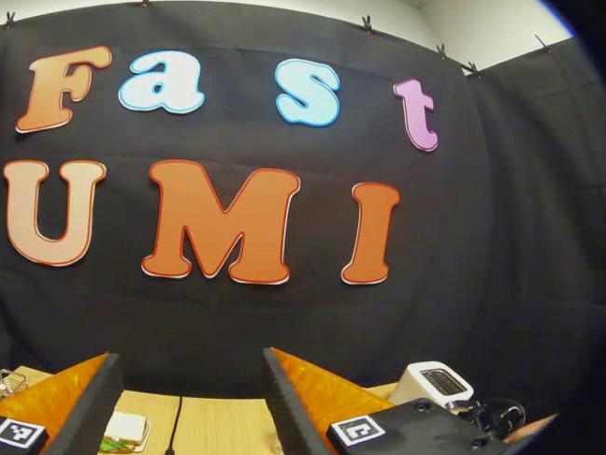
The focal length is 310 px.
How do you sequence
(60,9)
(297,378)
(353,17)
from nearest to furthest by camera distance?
1. (297,378)
2. (60,9)
3. (353,17)

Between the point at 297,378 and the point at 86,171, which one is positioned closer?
the point at 297,378

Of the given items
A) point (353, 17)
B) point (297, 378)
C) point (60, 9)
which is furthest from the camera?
point (353, 17)

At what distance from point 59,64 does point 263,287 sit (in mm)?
902

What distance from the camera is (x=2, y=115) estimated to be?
17.64 inches

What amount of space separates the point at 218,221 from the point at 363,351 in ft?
2.012

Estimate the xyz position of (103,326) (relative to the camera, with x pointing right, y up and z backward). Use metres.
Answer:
(-0.466, -0.291, -0.579)

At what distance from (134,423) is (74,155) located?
2.344 ft

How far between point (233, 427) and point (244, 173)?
661 mm

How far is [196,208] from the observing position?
0.646 metres

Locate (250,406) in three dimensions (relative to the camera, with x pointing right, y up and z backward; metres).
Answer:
(-0.080, -0.494, -0.610)

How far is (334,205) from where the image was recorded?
76.2 cm

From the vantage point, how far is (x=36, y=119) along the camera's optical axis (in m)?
0.495

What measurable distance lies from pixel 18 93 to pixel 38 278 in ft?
2.015

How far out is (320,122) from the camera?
29.38 inches

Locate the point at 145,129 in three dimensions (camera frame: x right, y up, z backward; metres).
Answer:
(-0.356, 0.269, -0.600)

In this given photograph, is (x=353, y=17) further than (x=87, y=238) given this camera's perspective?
Yes

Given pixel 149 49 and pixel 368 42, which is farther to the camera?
pixel 368 42

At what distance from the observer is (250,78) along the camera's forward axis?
26.90 inches

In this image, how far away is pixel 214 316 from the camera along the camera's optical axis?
67.1cm

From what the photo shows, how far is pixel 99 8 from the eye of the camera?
533 millimetres

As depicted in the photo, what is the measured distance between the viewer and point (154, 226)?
2.026 feet

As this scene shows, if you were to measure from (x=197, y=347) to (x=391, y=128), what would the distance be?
85.7cm
